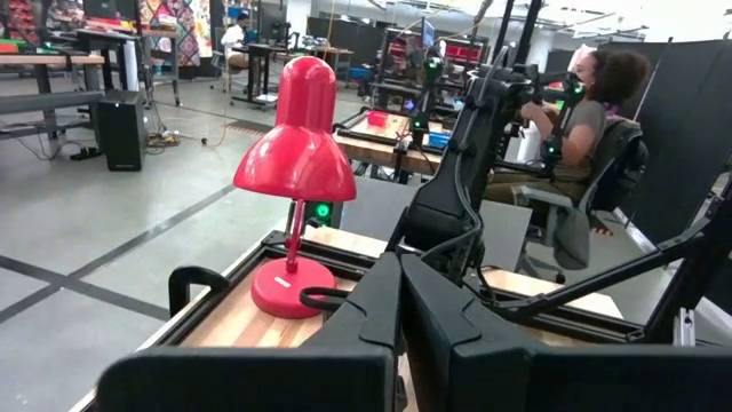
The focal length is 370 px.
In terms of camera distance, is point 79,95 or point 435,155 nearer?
point 435,155

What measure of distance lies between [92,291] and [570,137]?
2.436 metres

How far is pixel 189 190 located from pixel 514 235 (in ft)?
8.180

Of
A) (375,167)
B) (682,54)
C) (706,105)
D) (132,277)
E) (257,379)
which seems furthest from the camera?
(682,54)

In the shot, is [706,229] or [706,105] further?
[706,105]

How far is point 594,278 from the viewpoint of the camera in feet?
2.031

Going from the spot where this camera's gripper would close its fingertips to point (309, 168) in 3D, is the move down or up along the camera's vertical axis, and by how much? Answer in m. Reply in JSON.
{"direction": "up", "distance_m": 0.055}

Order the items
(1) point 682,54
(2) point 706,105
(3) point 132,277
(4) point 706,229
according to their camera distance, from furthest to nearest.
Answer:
(1) point 682,54 → (2) point 706,105 → (3) point 132,277 → (4) point 706,229

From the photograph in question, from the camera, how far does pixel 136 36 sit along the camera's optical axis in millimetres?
3718

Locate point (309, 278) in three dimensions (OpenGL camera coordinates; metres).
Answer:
(-0.105, -0.124, -0.658)

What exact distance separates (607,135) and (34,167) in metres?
4.028

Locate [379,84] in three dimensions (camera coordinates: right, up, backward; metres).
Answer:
(0.089, 1.036, -3.071)

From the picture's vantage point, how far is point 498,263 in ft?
5.755

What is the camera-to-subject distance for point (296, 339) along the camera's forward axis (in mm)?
558

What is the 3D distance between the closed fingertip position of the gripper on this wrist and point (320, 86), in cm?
27.7

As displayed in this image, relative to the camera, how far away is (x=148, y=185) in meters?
2.959

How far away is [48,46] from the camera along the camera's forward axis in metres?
3.113

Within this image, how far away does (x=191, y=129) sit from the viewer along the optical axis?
14.790 feet

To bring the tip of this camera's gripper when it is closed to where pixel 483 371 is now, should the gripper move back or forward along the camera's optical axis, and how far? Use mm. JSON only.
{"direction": "back", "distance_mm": 59}

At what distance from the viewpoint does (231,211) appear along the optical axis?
9.134 ft

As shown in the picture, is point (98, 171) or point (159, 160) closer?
point (98, 171)

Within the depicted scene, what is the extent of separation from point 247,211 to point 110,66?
2.318 meters

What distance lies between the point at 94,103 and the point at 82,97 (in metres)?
0.085

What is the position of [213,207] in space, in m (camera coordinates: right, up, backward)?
(-1.167, 0.010, -2.780)

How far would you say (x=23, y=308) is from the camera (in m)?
1.621

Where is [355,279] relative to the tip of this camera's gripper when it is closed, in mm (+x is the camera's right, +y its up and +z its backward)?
(-36, -118, -610)

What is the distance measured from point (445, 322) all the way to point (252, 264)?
0.680 m
